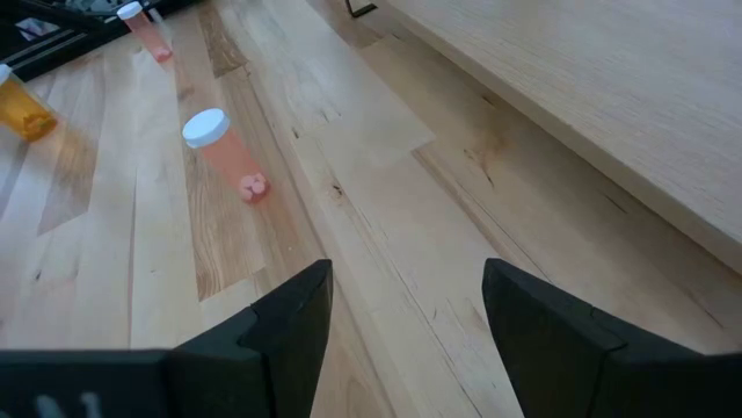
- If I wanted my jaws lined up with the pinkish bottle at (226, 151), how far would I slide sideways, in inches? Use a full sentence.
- The lateral offset of the pinkish bottle at (226, 151) from the gripper fingertips is 4.1 inches to the left.
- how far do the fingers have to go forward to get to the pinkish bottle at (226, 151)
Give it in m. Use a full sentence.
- Counting only the direction the gripper points, the pinkish bottle at (226, 151) is ahead of the jaw tips by 0.133 meters.
